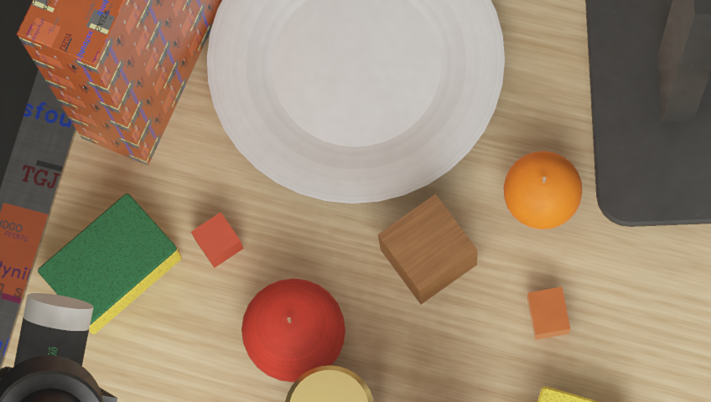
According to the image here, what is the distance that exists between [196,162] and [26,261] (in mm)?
908

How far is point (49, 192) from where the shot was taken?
2708 millimetres

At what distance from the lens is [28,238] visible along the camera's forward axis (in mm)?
2696

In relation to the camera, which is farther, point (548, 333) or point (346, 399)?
point (548, 333)

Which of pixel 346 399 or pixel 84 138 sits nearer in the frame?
pixel 346 399

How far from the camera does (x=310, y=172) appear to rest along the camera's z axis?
5.922ft

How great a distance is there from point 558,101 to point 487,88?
6.0 centimetres

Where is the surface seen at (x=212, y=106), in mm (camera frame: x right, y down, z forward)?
(-115, -76, 1837)

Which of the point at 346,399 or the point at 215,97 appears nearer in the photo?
the point at 346,399

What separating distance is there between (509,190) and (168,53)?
0.28 metres

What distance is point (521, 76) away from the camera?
6.005 ft

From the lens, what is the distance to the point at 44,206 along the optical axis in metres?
2.71

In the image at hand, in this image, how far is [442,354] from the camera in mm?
1780

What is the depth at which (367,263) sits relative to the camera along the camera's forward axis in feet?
5.91

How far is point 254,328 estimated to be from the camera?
172.6 centimetres

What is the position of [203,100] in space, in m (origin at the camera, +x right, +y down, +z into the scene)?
(-0.123, -0.082, 1.838)

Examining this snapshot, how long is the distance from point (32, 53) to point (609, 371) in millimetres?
514
